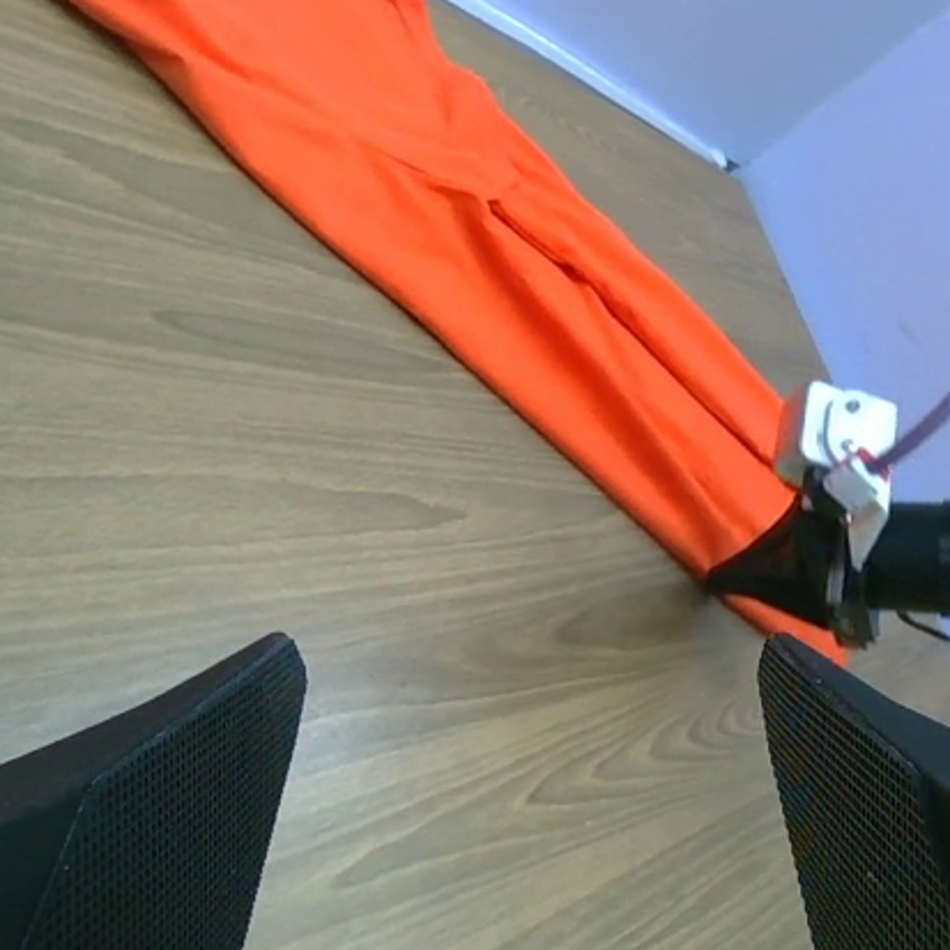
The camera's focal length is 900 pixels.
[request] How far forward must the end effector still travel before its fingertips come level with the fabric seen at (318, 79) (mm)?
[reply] I'd say 384mm.
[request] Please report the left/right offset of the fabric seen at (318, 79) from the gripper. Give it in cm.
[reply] 11.7cm to the left.
